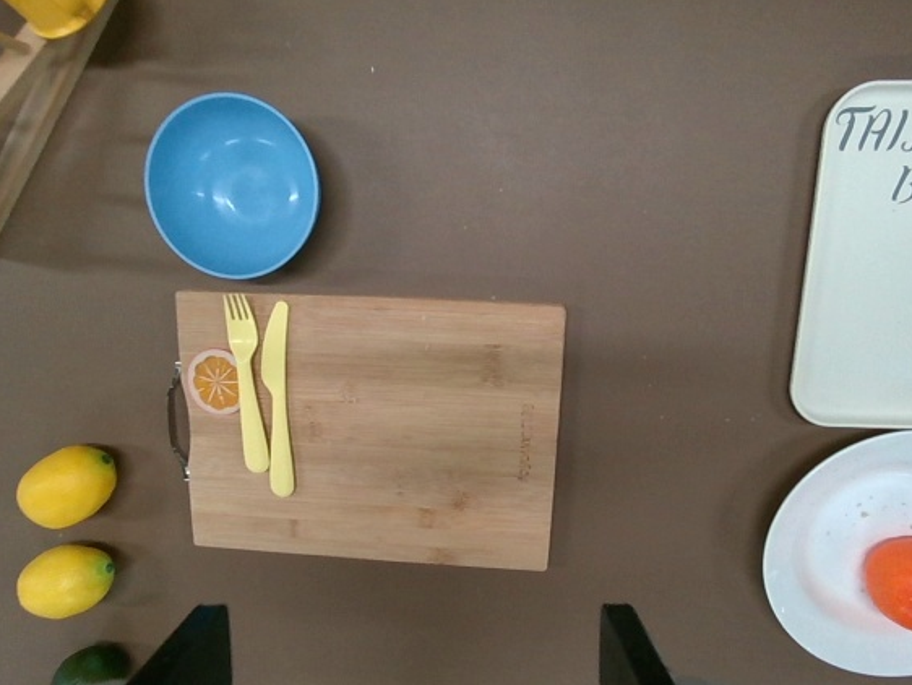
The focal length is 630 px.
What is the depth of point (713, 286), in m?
0.510
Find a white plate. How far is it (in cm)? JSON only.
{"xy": [890, 486], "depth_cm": 53.2}
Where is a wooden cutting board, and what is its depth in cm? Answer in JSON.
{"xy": [424, 401], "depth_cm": 53.6}
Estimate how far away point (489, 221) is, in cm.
51.2
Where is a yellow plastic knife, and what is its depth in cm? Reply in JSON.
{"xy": [273, 364], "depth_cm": 53.7}
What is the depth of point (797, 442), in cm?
53.3
